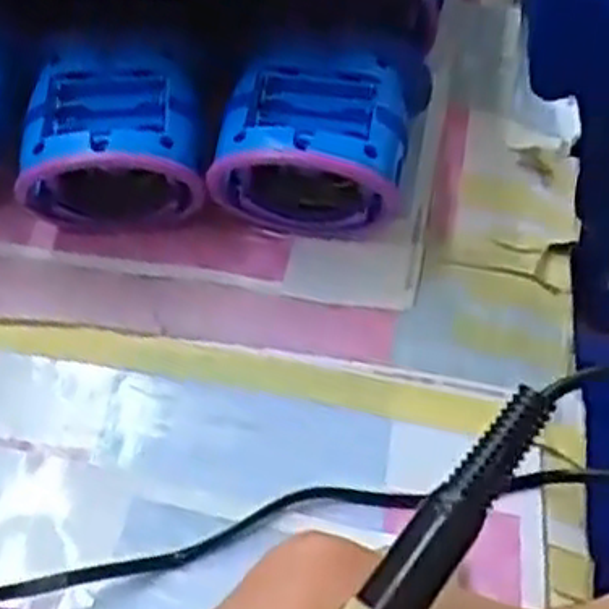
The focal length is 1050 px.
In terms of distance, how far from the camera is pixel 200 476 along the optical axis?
0.38 metres

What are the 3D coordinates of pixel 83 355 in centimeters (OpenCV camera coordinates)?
(-9.0, 2.1, 42.4)

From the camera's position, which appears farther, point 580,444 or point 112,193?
point 112,193

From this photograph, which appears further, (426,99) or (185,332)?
(426,99)

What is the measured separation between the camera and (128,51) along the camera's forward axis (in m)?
0.45

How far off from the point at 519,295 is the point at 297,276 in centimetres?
9.6

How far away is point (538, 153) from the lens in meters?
0.51

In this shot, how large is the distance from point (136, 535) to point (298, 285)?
0.455ft

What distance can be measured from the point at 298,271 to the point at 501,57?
0.20 m

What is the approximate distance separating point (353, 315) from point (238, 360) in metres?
0.06

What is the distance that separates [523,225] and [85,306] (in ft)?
0.66

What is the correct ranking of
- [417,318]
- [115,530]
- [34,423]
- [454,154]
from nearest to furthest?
[115,530] < [34,423] < [417,318] < [454,154]

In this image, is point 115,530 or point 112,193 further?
point 112,193

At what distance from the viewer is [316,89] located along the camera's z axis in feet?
1.50

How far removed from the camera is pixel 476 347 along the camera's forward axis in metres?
0.44

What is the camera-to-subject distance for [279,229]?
18.49 inches

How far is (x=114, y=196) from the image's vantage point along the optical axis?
46.4cm

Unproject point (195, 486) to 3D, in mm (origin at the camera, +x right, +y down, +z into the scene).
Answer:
(-39, 65, 380)

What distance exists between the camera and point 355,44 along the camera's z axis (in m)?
0.45

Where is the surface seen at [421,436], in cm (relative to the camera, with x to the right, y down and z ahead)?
(4.3, 4.9, 40.1)

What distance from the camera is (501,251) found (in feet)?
1.56

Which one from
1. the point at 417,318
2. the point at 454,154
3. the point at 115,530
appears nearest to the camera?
the point at 115,530

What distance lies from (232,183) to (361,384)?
111 millimetres
